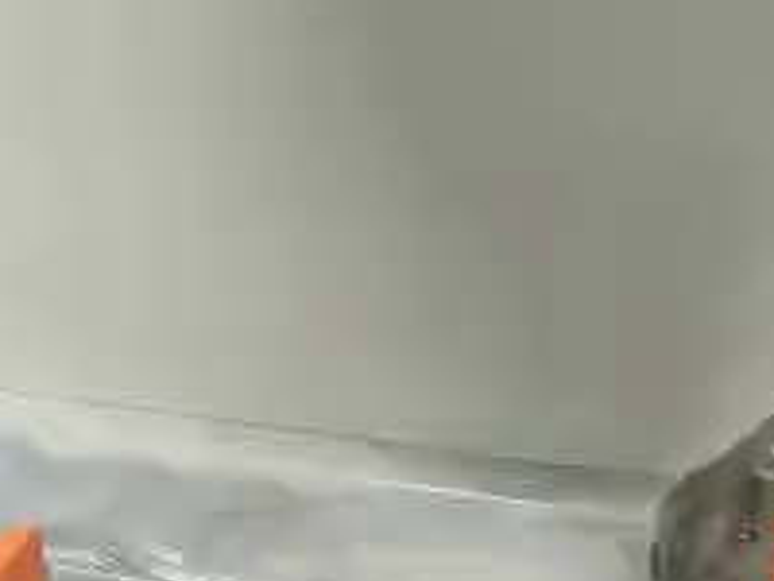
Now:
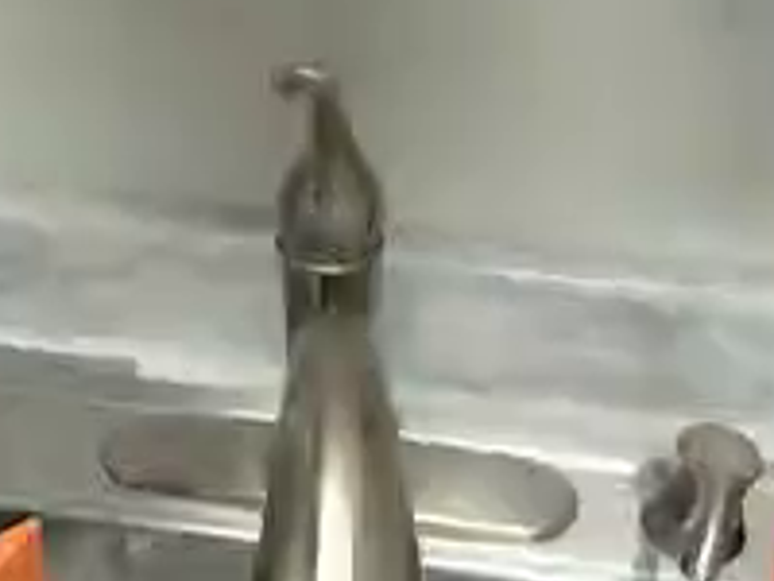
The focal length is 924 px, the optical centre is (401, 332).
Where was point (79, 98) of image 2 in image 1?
[359, 344]
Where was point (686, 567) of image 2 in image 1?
out of view
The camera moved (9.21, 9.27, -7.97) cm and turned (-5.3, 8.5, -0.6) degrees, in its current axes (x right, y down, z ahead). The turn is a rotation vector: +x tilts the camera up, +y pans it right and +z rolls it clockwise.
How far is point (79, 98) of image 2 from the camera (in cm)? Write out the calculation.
Match in image 1: (359, 344)
Lens distortion: small
With the camera's turn undone = (359, 344) rotated by (5.3, -8.5, 0.6) degrees = (220, 256)
Parallax in y = 256 - 98 = 158 px
Pixels from centre = 256 - 332 = -76 px
Depth = (focal length · move down - pixels from centre · move ahead) / parallax = (924 · 9.27 - (-76) · (-7.97)) / 158 = (8565.48 - 605.72) / 158 = 7959.76 / 158 = 50.4 cm
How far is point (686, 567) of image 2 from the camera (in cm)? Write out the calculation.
Match in image 1: out of view, so can't triangulate
Depth ≈ 46.9 cm
